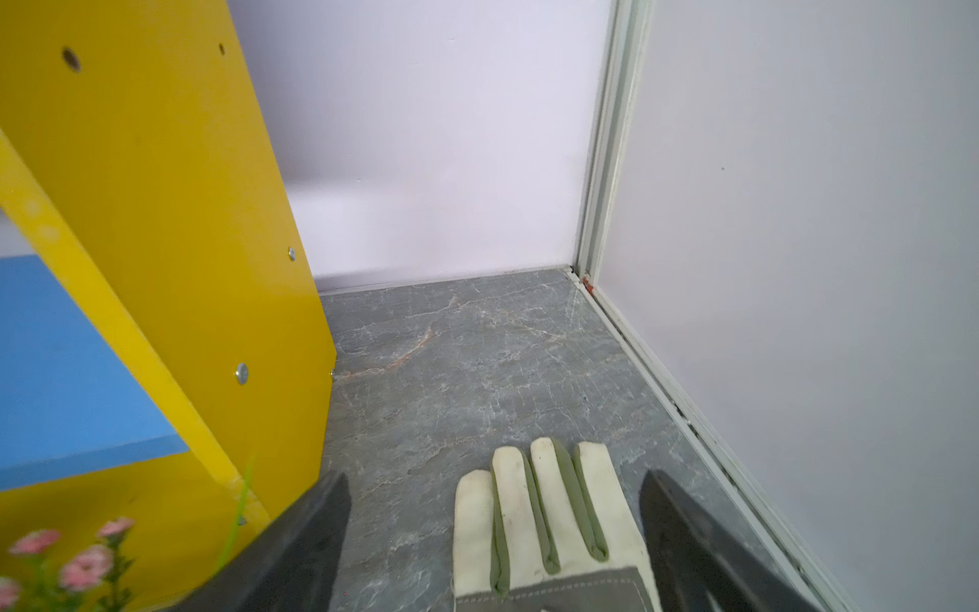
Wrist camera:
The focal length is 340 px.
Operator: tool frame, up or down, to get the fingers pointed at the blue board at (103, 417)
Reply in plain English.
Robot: For pointing at the blue board at (103, 417), the required vertical shift in the end effector's frame is down.
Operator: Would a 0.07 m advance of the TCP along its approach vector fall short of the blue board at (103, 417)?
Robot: No.
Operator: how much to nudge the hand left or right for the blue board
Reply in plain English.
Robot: Relative to the jaws, the side-to-side position of the blue board is 0.173 m left.
